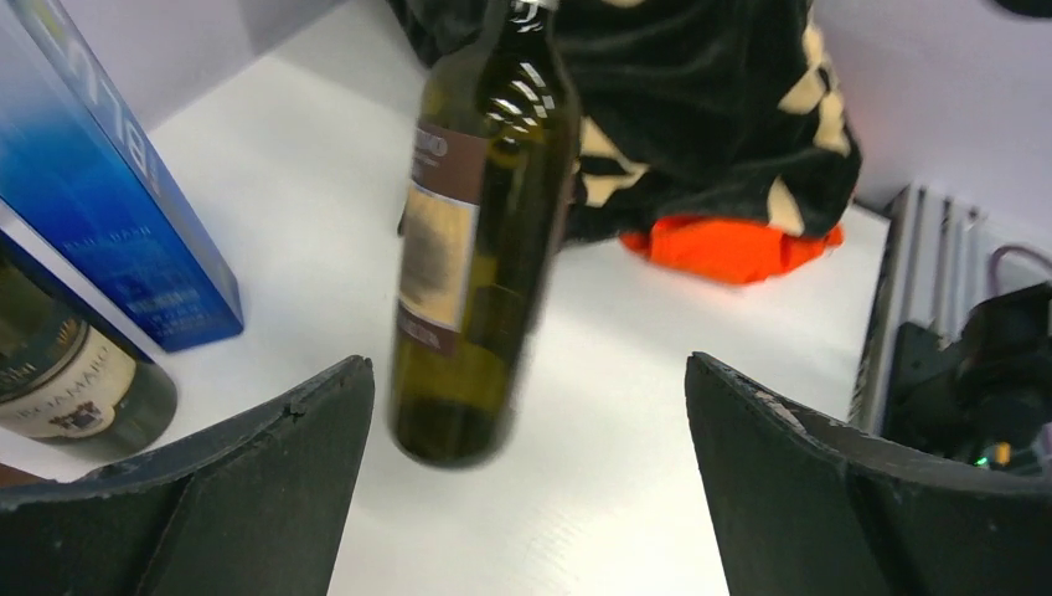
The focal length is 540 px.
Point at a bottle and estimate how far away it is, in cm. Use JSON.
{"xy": [494, 152], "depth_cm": 19.8}
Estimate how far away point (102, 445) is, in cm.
33.8
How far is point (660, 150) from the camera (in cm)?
44.8
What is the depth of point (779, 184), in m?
0.514
